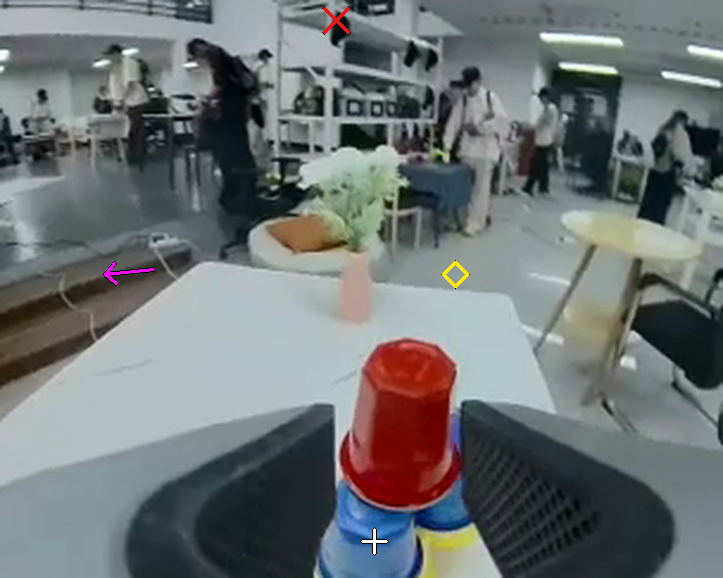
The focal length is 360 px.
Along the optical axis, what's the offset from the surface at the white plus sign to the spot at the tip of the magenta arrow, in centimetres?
169 centimetres
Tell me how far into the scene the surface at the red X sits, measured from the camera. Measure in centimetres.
223 centimetres
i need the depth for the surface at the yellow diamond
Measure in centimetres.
255 centimetres
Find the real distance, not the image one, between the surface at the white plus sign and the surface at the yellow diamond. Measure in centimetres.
248 centimetres
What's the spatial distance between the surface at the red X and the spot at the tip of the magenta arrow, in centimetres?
234 centimetres
